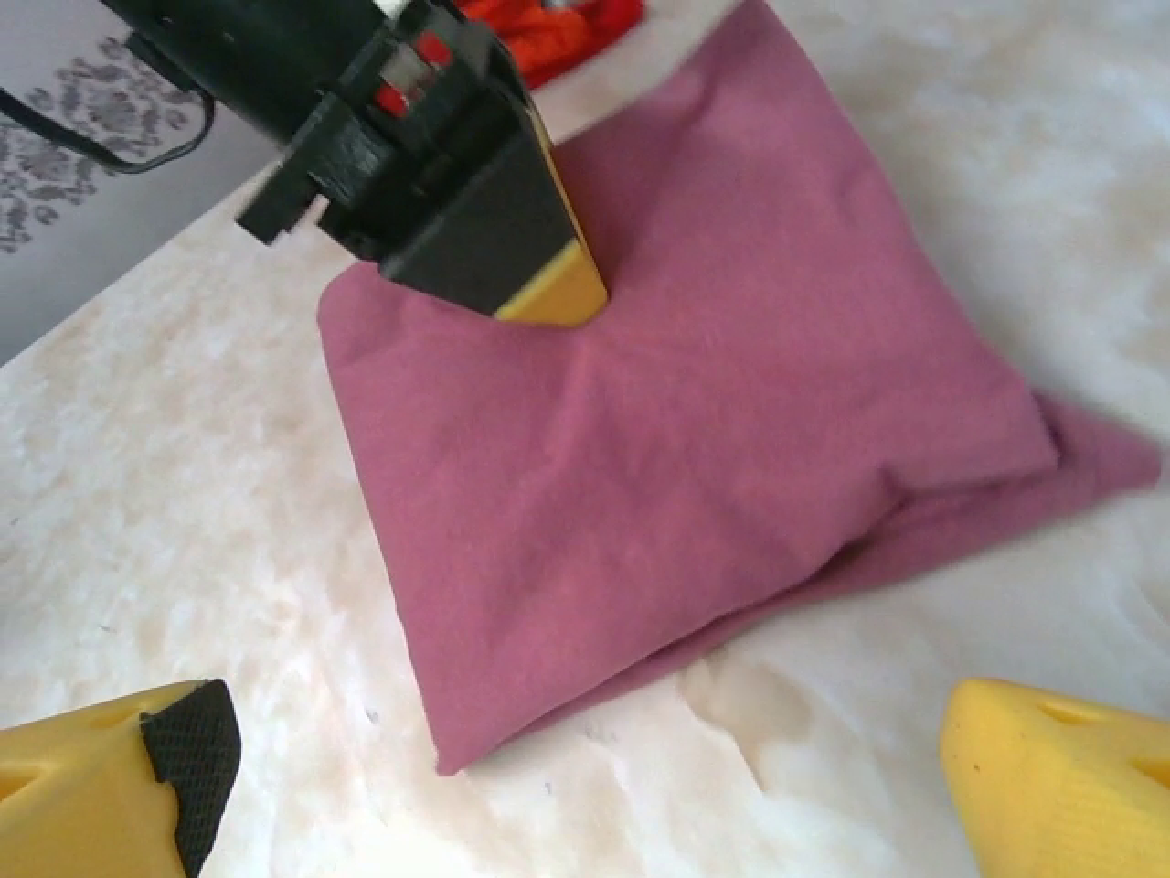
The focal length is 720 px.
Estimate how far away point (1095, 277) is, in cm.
23.6
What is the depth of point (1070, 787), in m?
0.070
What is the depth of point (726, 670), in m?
0.212
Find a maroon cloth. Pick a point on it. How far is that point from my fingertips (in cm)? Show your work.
Where the fingertips would meet: at (590, 718), depth ≈ 9.3 cm
Maroon cloth: at (787, 425), depth ≈ 21.5 cm
Ahead = object depth - fingertip depth = 21.5 - 9.3 = 12.2 cm
Right of the fingertips ≈ 6.0 cm
Down from the fingertips ≈ -4.2 cm
Straight-line distance = √(ahead² + right² + down²) = √(12.2² + 6.0² + (-4.2)²) = 14.2 cm
